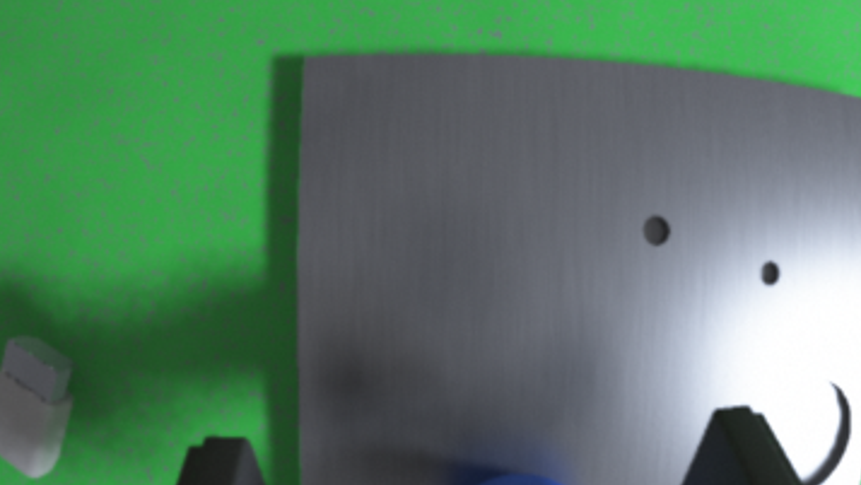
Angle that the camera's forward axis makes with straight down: 2°
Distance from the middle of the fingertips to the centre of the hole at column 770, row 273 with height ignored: 0.093 m
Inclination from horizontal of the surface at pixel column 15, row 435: 0°
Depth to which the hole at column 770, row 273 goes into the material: 0.004 m
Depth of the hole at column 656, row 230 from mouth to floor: 0.005 m
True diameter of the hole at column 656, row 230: 0.008 m
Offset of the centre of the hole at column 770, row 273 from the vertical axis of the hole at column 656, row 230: 0.038 m
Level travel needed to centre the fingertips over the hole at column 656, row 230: 0.067 m
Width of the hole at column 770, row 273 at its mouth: 0.007 m
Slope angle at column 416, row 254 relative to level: 0°
